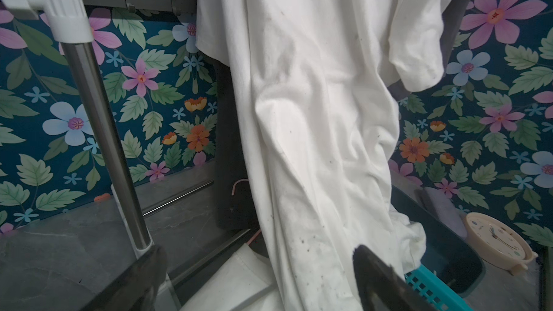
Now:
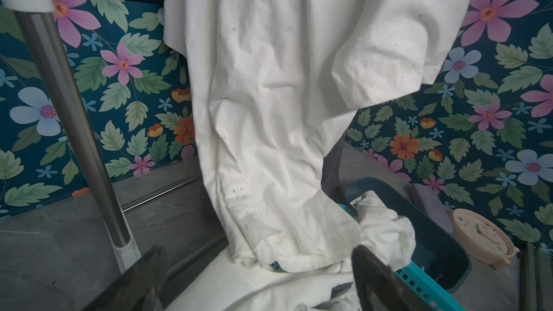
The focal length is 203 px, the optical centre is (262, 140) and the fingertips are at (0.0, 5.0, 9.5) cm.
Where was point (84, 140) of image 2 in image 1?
[112, 148]
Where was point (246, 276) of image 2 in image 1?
[258, 276]
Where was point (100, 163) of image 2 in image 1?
[125, 169]
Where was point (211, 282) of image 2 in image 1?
[225, 281]
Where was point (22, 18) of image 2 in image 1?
[67, 48]
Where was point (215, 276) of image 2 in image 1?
[229, 276]
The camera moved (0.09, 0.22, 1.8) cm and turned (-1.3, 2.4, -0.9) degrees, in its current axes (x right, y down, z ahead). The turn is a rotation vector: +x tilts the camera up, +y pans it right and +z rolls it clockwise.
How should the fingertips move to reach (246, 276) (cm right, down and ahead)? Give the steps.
Match in image 1: (258, 276)
Lens distortion: small
With the camera's turn undone = (258, 276) rotated by (1.3, -2.4, 0.9) degrees = (248, 270)
Disparity in y = 270 − 276 = -6 px, too small to triangulate
Depth ≈ 26.8 cm
Right of the camera ≈ -2.1 cm
Down from the camera ≈ 16.9 cm
From the fingertips = (right, down, depth) − fingertips = (-2.1, 16.9, 26.8) − (0.0, 5.0, 9.5) = (-2.1, 11.9, 17.3) cm
Between the fingers? no
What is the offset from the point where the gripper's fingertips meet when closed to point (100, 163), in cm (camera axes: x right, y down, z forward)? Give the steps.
Match in image 1: (125, 169)
Lens distortion: small
With the camera's turn undone = (125, 169) rotated by (1.3, -2.4, 0.9) degrees = (112, 163)
Disparity in x = 112 − 100 = 12 px
Pixels from centre = 112 − 262 = -150 px
Depth = (focal length × move right − pixels from centre × move ahead) / disparity = (203 × 0.09 − (-150) × 1.8) / 12 = (18.27 − (-270)) / 12 = 288.27 / 12 = 24.0 cm
Right of the camera = (x − centre x) × depth / focal length = (100 − 262) × 24.0 / 203 = -19.2 cm
Down from the camera = (y − centre y) × depth / focal length = (163 − 140) × 24.0 / 203 = 2.7 cm
From the fingertips = (right, down, depth) − fingertips = (-19.2, 2.7, 24.0) − (0.0, 5.0, 9.5) = (-19.2, -2.3, 14.5) cm
Between the fingers? no
